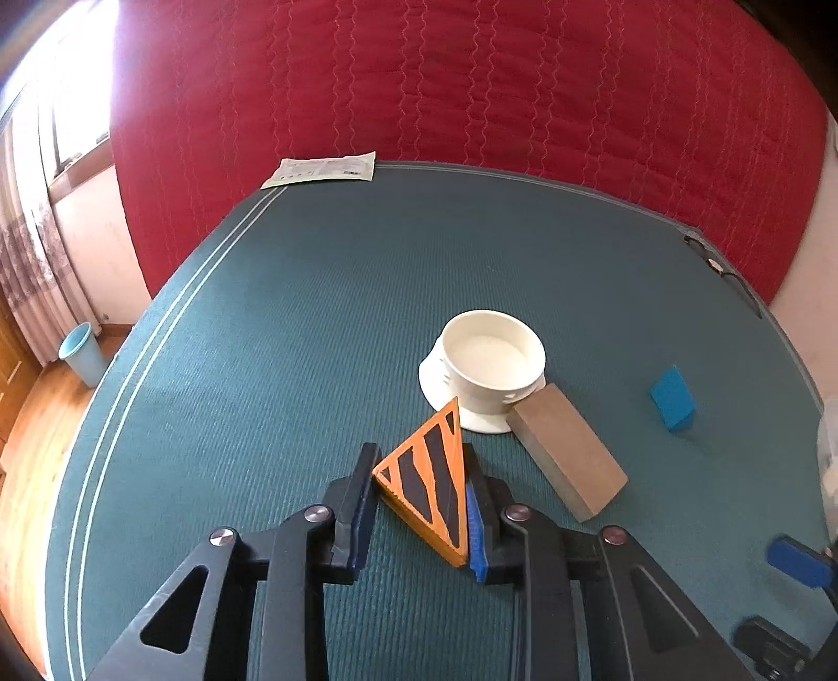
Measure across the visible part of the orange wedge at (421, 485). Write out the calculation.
Real size: about 2.6 cm
Edges: (381, 488), (465, 482)
Size in pixels = sqrt((465 - 381)^2 + (488 - 482)^2) = 84 px
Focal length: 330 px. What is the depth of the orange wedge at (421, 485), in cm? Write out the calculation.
Depth = focal length * real size / size in pixels = 330 * 2.6 / 84 = 10.2 cm
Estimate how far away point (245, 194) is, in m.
0.441
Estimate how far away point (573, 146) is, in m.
0.385
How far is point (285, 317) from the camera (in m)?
0.185
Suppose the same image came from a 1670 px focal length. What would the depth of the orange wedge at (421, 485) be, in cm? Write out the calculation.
Depth = focal length * real size / size in pixels = 1670 * 2.6 / 84 = 51.7 cm
